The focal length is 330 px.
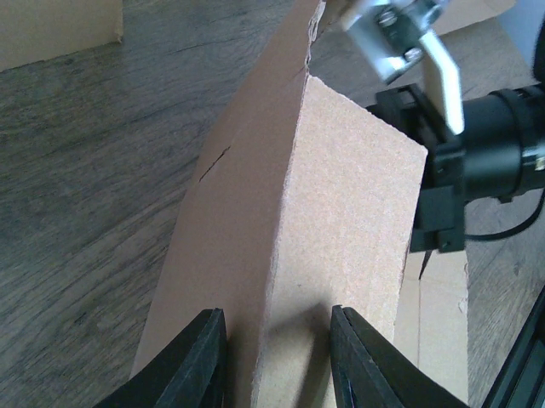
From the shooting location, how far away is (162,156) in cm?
26.2

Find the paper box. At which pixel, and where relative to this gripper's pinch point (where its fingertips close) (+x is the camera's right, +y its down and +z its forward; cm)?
(341, 195), offset (1.9, -3.8, 0.5)

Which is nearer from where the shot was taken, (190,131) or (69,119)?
(69,119)

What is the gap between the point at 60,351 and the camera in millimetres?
205

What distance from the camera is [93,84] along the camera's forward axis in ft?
0.835

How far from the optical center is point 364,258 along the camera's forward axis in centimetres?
10.2

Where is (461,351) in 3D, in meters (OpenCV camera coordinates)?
(0.175, 0.137, 0.313)

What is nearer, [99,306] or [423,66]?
[423,66]

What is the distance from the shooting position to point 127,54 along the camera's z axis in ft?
0.891

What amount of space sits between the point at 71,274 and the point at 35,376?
0.061m

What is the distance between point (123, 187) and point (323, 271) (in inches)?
7.84

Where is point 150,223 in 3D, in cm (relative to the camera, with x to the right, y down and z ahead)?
(-9.3, 1.3, 24.6)

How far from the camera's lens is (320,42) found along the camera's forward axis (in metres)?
0.364

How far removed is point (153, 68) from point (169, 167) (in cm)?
8.8

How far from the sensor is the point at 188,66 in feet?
0.955

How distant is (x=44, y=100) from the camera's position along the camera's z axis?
23.8 cm

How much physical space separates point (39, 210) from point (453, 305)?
353 millimetres

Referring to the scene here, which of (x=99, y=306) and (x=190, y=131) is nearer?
(x=99, y=306)
